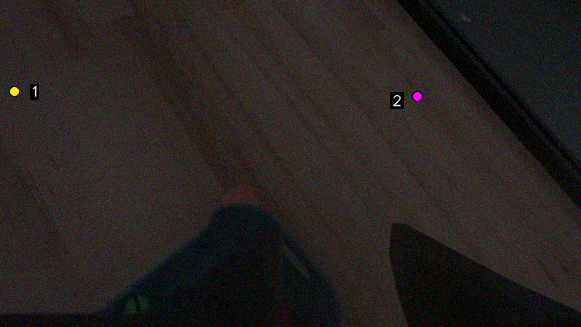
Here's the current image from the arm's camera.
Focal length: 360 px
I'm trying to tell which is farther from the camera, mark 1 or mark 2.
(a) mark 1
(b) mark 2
b
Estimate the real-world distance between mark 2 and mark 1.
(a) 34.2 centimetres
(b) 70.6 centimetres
a
